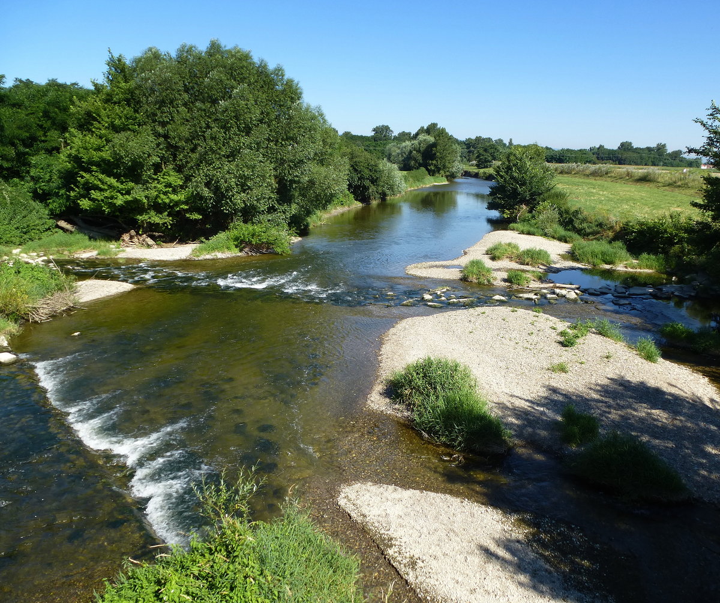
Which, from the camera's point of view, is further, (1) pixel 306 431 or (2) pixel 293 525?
(1) pixel 306 431

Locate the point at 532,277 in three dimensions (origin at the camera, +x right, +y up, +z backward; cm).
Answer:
(1045, 145, -2669)

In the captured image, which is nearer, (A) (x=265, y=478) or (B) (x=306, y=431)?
(A) (x=265, y=478)

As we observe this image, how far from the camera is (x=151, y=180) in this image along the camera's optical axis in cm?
2864

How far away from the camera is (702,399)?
12.1 m

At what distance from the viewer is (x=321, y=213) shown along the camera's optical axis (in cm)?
4903

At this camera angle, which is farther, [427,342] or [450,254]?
[450,254]

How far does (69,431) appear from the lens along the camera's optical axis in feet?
35.2

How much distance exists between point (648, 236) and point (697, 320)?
14.2 m

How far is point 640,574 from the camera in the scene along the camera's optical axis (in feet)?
23.1

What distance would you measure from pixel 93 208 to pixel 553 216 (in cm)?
3764

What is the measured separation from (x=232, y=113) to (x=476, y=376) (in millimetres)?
24227

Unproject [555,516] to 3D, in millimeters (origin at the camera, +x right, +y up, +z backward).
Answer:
(3694, -4051, -8305)

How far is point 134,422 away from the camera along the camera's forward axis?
36.5 feet

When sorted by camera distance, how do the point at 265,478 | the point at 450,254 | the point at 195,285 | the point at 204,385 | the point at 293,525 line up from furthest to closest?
1. the point at 450,254
2. the point at 195,285
3. the point at 204,385
4. the point at 265,478
5. the point at 293,525

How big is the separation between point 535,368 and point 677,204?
4586 cm

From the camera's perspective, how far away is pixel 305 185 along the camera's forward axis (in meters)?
35.4

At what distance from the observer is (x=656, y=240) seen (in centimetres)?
3133

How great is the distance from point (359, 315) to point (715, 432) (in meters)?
13.2

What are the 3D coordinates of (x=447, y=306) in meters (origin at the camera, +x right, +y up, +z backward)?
(4.32, -0.27, -21.66)

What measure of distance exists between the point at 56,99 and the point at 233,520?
122 feet

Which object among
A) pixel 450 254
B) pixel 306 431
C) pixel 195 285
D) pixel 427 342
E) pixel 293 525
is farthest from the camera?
pixel 450 254

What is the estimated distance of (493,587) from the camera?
22.0 ft
